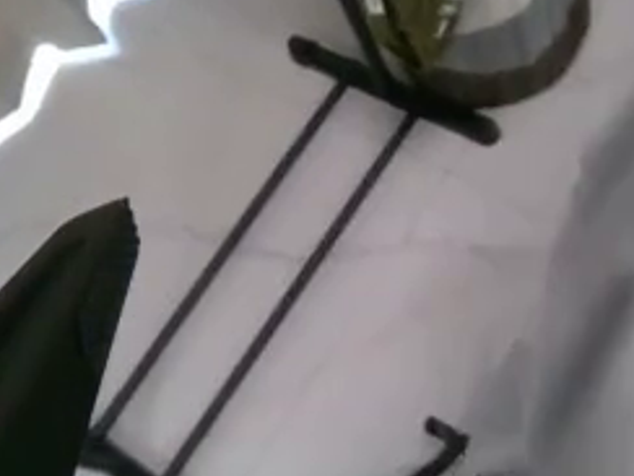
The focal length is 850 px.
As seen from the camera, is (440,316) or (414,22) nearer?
(414,22)

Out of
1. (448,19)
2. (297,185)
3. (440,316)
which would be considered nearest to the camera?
(448,19)

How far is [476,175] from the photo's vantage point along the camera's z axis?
50.22 inches

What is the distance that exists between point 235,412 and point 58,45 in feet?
2.58

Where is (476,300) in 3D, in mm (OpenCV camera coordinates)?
(235, 91, 1202)

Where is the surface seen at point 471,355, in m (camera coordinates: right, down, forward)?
(0.222, 0.166, 1.173)

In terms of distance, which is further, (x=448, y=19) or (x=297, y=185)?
(x=297, y=185)

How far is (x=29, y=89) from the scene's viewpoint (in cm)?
159.4

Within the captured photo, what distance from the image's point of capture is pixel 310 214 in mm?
1338

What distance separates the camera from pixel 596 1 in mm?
1325

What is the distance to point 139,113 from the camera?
1.52m

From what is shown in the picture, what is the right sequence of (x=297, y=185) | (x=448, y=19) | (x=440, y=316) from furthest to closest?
1. (x=297, y=185)
2. (x=440, y=316)
3. (x=448, y=19)

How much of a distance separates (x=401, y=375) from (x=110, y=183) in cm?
62.4

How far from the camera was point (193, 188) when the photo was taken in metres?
1.43

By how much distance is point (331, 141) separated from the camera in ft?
4.52

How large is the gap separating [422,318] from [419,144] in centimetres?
28.8

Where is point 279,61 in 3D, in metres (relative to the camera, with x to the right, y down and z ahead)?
(-0.060, -0.308, 1.481)

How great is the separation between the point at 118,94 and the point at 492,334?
818mm

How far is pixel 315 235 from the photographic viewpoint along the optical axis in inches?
51.97

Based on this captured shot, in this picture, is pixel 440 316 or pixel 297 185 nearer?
pixel 440 316

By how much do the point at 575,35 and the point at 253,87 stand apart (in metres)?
0.55

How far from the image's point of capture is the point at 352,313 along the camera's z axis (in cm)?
125.2

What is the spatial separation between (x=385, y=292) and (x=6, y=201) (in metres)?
0.73
